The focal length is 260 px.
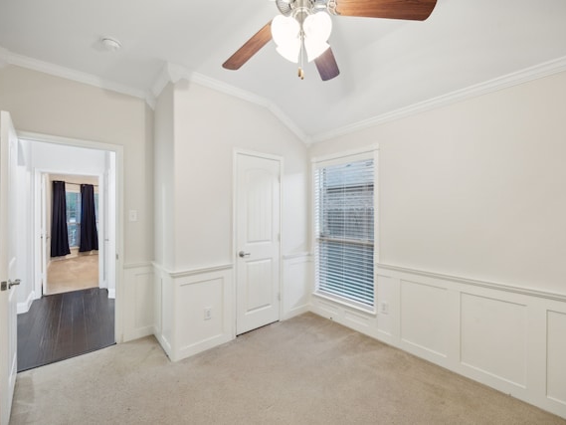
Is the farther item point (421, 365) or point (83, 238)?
point (83, 238)

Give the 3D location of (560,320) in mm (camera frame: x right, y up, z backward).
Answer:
(1915, -748, -1738)

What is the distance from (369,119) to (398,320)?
2125 millimetres

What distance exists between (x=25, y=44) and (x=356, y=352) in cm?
388

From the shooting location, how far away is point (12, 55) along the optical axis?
7.28ft

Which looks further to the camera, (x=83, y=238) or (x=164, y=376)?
(x=83, y=238)

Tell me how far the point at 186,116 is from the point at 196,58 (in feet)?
1.68

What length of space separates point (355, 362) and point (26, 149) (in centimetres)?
530

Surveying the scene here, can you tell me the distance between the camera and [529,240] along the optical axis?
186 centimetres

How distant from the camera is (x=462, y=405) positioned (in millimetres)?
1826

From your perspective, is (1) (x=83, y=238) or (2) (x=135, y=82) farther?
(1) (x=83, y=238)

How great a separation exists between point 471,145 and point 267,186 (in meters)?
2.06

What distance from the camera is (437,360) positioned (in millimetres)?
2303

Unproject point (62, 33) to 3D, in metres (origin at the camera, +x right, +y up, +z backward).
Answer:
(-1.66, 1.35, -2.01)

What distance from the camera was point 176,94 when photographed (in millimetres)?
2450

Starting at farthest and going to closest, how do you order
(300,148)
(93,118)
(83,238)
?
(83,238), (300,148), (93,118)

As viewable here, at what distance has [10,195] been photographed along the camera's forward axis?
1851 millimetres

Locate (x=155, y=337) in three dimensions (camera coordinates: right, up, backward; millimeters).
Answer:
(-1371, -1353, -2848)

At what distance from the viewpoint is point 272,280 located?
318 centimetres

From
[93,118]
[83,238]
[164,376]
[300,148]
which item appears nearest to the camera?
[164,376]

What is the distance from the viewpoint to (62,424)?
1.72 metres

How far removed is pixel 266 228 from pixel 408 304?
171cm

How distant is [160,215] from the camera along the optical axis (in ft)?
9.02
